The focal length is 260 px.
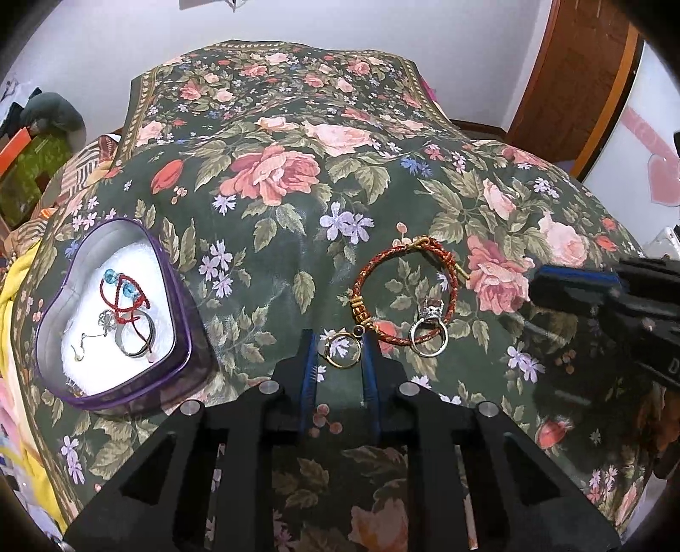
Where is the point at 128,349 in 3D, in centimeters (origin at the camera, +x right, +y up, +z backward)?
(-8.7, -3.1, -7.8)

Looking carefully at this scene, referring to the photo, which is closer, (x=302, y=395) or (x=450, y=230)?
(x=302, y=395)

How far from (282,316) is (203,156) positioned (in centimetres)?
12.0

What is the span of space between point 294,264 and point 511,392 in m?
0.135

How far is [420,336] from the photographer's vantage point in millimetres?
125

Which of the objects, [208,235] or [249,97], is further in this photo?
[249,97]

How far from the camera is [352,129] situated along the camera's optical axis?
0.195 meters

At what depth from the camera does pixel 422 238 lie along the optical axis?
14.2cm

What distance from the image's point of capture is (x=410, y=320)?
13.0 cm

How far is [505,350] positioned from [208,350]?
156 millimetres

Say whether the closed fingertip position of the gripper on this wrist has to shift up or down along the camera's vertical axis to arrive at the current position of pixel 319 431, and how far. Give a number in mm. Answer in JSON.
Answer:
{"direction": "down", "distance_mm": 29}

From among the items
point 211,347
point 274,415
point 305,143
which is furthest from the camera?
point 305,143

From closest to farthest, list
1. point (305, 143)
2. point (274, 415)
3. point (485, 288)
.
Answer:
1. point (274, 415)
2. point (485, 288)
3. point (305, 143)

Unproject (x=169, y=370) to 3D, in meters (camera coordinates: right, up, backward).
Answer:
(-0.061, -0.035, -0.074)

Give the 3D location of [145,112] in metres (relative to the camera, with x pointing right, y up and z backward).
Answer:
(-0.351, 0.289, -0.299)

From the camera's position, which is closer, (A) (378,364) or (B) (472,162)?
(A) (378,364)

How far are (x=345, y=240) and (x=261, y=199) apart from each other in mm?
50

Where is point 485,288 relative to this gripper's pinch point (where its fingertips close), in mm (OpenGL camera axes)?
(89, 25, -13)

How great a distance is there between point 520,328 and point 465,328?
0.134 ft

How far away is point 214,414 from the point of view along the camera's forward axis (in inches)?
2.42

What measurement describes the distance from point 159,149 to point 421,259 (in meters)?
0.224

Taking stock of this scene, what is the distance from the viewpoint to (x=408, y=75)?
542mm

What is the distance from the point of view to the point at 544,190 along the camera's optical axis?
0.161 metres

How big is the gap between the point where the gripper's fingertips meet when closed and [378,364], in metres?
0.047

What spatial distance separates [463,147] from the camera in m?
0.200

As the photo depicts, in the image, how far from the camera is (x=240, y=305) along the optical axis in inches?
4.69

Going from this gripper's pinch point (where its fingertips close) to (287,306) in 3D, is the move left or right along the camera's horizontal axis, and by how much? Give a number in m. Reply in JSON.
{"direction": "left", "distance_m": 0.025}
